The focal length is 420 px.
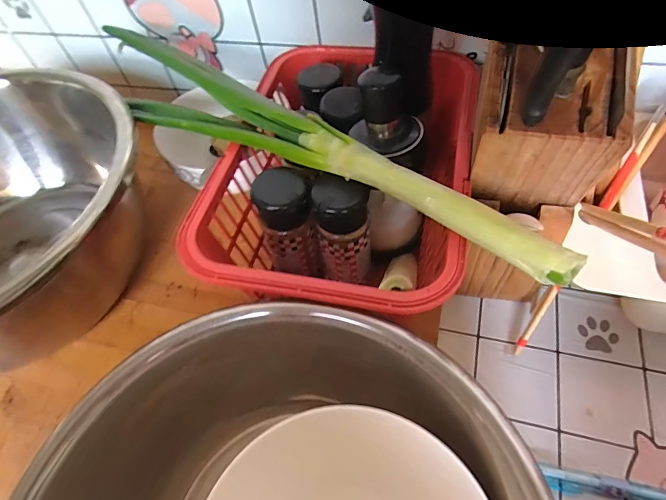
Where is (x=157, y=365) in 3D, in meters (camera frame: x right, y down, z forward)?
(-0.100, 0.066, 0.241)

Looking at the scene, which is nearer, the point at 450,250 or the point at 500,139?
the point at 500,139

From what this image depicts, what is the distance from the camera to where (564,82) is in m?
0.216

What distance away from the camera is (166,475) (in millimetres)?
253

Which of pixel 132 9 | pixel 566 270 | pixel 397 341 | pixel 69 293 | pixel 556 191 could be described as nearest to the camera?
pixel 566 270

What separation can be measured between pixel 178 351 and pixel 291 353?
65mm

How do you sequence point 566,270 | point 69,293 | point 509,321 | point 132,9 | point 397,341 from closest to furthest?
point 566,270
point 397,341
point 69,293
point 509,321
point 132,9

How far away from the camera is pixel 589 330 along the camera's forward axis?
0.340 m

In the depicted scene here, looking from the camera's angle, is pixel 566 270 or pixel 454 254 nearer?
pixel 566 270

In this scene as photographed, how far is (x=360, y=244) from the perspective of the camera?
303 mm

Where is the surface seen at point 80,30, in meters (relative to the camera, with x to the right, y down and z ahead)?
(-0.268, -0.233, 0.450)

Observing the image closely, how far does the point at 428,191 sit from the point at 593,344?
8.05 inches

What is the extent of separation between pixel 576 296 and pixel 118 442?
353 millimetres

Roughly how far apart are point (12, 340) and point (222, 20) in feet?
1.048

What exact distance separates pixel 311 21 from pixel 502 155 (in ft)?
0.925

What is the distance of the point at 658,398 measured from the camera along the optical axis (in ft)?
1.008

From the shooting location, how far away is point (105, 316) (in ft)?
1.197

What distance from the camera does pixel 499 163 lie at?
0.245 m

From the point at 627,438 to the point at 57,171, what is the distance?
538 millimetres

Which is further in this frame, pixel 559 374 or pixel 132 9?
pixel 132 9

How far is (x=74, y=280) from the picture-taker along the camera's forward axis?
0.972ft

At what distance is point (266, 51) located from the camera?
0.415 m

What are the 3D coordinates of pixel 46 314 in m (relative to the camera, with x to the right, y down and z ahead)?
(-0.201, 0.045, 0.297)
